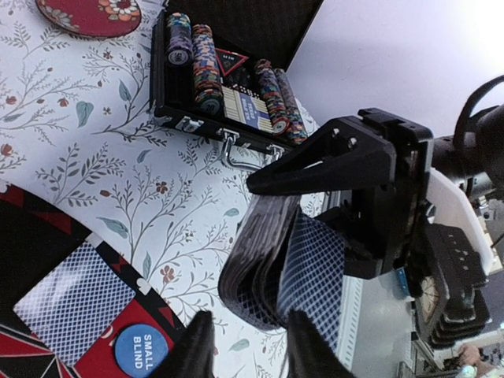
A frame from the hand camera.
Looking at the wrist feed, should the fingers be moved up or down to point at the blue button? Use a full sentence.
In image space, the end effector points at the blue button after moving down.
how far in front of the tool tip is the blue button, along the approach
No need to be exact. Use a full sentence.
The forward distance from the fingertips along the gripper's axis to the blue button is 4 cm.
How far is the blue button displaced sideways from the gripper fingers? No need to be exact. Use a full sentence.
I need to move sideways to line up with the blue button, and the move is 9 cm to the left.
